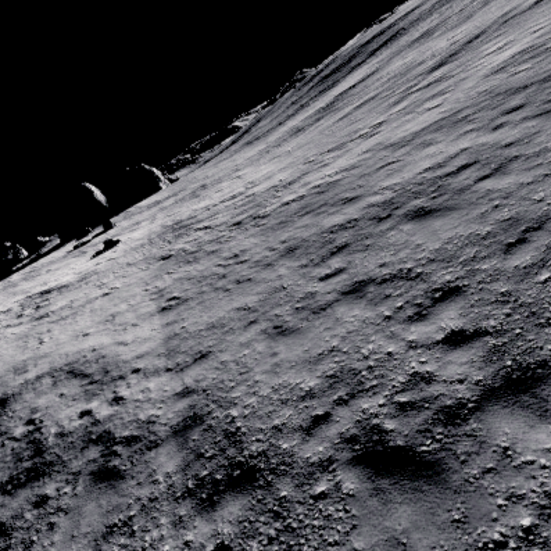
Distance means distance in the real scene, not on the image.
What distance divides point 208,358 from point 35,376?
8.04 metres

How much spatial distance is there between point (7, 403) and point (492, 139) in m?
15.8

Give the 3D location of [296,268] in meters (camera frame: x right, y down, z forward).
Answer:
(0.57, -0.22, 11.52)

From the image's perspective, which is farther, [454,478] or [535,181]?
[535,181]

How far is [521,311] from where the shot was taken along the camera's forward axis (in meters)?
5.81

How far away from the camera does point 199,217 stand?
27.0 m

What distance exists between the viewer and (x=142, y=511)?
292 inches

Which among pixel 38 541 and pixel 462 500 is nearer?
pixel 462 500

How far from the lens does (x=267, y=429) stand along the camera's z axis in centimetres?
716

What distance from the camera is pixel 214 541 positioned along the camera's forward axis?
6.13m

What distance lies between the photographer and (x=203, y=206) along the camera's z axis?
31081 millimetres

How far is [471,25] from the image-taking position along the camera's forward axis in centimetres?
2807

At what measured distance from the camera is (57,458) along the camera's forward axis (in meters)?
10.2

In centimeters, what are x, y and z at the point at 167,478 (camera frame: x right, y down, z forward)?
(-173, 325, 774)

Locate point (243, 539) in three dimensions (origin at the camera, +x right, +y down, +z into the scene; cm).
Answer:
(-37, 321, 587)

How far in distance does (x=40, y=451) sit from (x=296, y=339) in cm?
664

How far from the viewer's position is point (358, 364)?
7039 mm

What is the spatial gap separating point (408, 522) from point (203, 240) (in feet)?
54.2

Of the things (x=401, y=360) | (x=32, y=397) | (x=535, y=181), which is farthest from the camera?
(x=32, y=397)

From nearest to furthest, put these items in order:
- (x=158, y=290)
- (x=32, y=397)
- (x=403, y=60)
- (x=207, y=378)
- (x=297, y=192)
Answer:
(x=207, y=378) < (x=32, y=397) < (x=158, y=290) < (x=297, y=192) < (x=403, y=60)

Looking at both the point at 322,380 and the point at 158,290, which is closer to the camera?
the point at 322,380

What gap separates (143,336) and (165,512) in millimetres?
7096

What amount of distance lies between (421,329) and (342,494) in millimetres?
2627
